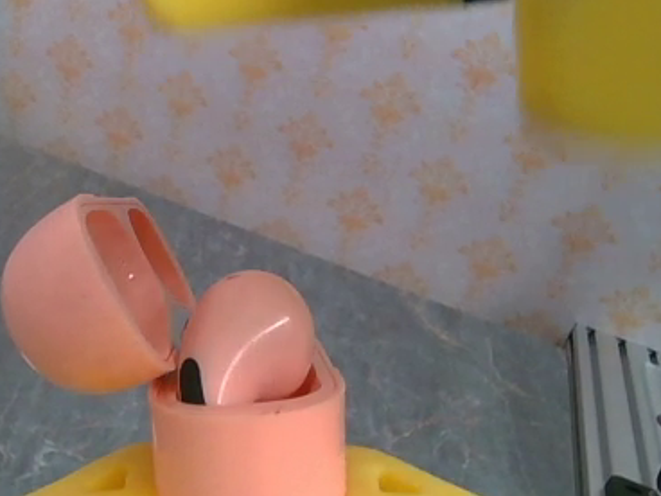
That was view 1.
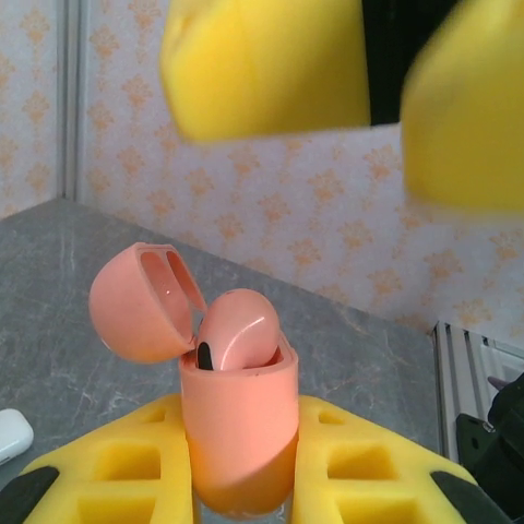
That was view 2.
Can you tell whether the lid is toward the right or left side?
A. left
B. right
A.
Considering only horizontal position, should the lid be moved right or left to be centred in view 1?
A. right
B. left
A.
